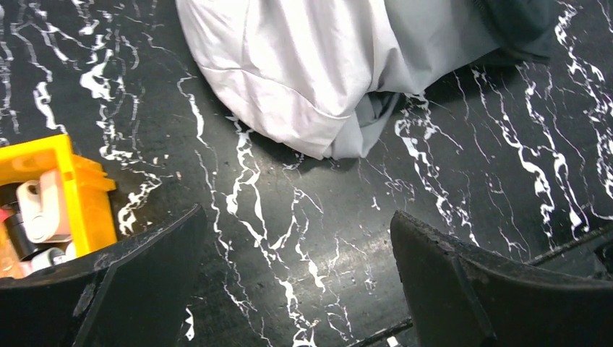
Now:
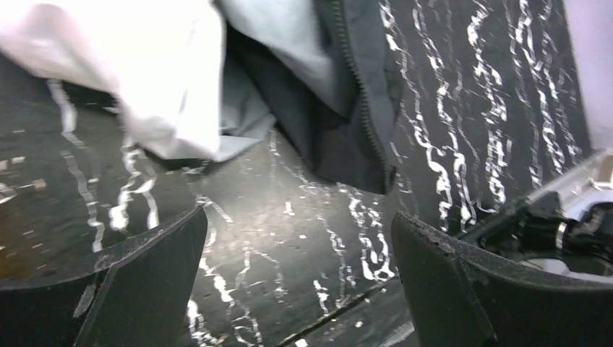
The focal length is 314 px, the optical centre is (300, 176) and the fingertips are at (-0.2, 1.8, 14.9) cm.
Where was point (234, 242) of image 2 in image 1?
[325, 231]
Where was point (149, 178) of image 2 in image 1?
[254, 172]
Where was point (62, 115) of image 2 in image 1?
[197, 123]
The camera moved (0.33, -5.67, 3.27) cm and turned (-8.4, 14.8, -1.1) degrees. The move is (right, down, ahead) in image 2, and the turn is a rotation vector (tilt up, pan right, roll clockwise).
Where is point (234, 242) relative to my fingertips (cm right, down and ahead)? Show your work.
In image 1: (325, 231)
Lens distortion: small
Corrected for the turn = (325, 231) rotated by (8.4, -14.8, 1.1) degrees = (243, 184)
Shift in y = 184 - 242 = -58 px
Pixels from centre = 184 - 176 = 8 px
Depth = (focal length · move down - pixels from centre · move ahead) / shift = (314 · (-5.67) - 8 · 3.27) / (-58) = (-1780.38 - 26.16) / (-58) = -1806.54 / (-58) = 31.1 cm
Right of the camera = (x - centre x) · depth / focal length = (234 - 300) · 31.1 / 314 = -6.5 cm
Down from the camera = (y - centre y) · depth / focal length = (242 - 176) · 31.1 / 314 = 6.5 cm
Offset = (right, down, depth) - fingertips = (-6.5, 6.5, 31.1) - (-0.2, 1.8, 14.9) = (-6.3, 4.7, 16.2) cm
Would the fingertips close on that exact spot? no
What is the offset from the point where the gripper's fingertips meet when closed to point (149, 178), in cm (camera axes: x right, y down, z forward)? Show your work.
In image 1: (254, 172)
Lens distortion: small
Corrected for the turn = (254, 172) rotated by (8.4, -14.8, 1.1) degrees = (165, 121)
Shift in y = 121 - 178 = -57 px
Pixels from centre = 121 - 176 = -55 px
Depth = (focal length · move down - pixels from centre · move ahead) / shift = (314 · (-5.67) - (-55) · 3.27) / (-57) = (-1780.38 - (-179.85)) / (-57) = -1600.53 / (-57) = 28.1 cm
Right of the camera ≈ -13.7 cm
Down from the camera ≈ 0.1 cm
Offset = (right, down, depth) - fingertips = (-13.7, 0.1, 28.1) - (-0.2, 1.8, 14.9) = (-13.5, -1.7, 13.2) cm
Would the fingertips close on that exact spot? no
